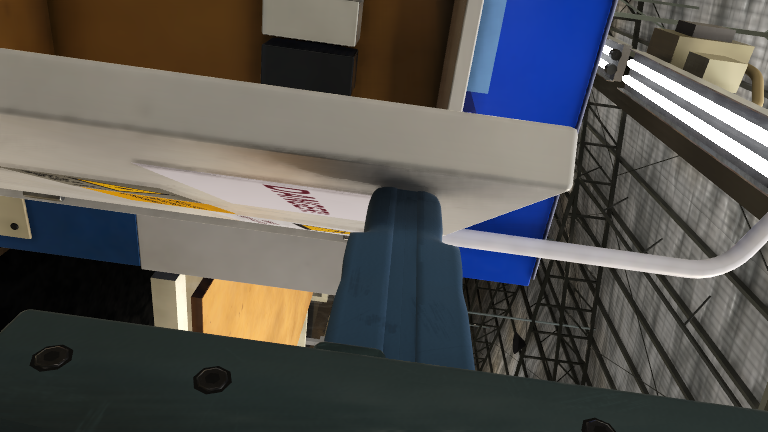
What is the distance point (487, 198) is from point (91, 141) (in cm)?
11.3

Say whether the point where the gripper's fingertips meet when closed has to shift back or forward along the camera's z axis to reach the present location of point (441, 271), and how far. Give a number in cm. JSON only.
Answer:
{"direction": "back", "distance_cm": 4.3}

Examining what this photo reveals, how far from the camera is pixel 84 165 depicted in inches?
8.60

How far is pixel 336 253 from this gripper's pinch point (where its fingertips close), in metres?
0.63

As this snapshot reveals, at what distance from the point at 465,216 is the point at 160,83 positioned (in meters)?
0.13

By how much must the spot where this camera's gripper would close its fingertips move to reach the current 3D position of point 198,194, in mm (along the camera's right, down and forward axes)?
(-105, -12, 124)

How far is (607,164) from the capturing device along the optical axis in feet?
36.03

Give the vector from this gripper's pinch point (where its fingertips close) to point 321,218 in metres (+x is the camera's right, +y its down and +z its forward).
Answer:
(-0.046, 0.001, 0.184)

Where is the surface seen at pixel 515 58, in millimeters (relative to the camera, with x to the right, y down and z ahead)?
(160, -192, 657)

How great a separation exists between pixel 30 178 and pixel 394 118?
31.5cm

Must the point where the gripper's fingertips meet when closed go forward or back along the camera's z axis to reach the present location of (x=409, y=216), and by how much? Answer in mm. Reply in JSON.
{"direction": "back", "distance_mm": 20}

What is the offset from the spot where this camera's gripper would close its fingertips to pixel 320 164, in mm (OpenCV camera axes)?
(-22, -14, -27)

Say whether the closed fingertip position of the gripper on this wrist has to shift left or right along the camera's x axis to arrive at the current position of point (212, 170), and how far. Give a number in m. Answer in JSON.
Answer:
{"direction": "left", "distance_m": 0.062}

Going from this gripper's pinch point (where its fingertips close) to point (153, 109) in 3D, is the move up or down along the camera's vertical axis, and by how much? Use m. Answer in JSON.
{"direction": "up", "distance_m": 0.026}

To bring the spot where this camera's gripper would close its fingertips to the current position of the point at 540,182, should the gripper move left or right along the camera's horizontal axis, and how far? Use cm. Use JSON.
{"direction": "right", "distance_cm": 3.1}

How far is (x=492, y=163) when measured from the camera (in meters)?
0.13

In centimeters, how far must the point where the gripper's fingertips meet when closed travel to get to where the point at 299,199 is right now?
7.9

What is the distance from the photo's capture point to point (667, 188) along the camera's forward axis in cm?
831.4

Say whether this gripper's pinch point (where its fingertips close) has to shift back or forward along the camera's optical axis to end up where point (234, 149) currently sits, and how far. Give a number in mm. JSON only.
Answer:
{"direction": "back", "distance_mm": 32}

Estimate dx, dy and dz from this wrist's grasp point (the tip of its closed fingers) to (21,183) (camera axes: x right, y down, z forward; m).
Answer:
(-0.286, -0.026, 0.254)
